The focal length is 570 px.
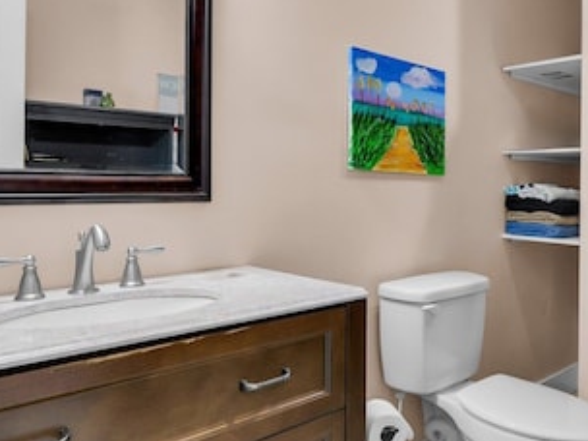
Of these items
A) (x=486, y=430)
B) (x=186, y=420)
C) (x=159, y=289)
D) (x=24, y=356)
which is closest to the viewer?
(x=24, y=356)

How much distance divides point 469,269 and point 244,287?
1.28 metres

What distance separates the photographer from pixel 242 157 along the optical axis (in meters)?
1.67

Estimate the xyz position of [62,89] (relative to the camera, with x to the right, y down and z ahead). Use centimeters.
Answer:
(-54, -31, 141)

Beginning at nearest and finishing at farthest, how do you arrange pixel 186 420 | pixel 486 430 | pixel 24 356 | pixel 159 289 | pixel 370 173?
pixel 24 356
pixel 186 420
pixel 159 289
pixel 486 430
pixel 370 173

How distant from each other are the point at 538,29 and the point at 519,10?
0.67 feet

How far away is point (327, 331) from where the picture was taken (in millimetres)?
1246

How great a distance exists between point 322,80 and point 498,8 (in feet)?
3.63

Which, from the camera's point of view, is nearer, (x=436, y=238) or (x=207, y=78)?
(x=207, y=78)

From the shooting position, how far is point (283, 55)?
173 centimetres

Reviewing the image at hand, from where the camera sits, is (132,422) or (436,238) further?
(436,238)

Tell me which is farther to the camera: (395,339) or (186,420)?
(395,339)

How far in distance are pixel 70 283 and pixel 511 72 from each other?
6.52 feet

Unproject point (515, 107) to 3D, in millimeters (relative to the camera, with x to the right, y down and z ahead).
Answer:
(1033, -527, 2530)

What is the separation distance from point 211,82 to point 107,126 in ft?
0.99

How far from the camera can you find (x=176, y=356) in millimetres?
1035

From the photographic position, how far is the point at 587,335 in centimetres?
218

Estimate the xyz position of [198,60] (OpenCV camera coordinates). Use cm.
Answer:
(-25, -43, 154)

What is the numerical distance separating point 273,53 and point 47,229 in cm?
79

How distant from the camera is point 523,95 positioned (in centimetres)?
257

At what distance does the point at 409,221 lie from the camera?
2.12 meters

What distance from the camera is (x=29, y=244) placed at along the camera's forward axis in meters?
1.37

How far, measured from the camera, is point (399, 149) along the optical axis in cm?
205
